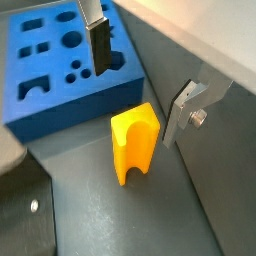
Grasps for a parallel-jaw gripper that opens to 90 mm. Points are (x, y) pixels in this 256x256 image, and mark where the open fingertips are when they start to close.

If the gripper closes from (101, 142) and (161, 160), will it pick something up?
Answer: Yes

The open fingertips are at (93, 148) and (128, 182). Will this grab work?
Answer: No

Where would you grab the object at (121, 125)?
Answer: [[108, 133], [160, 149]]

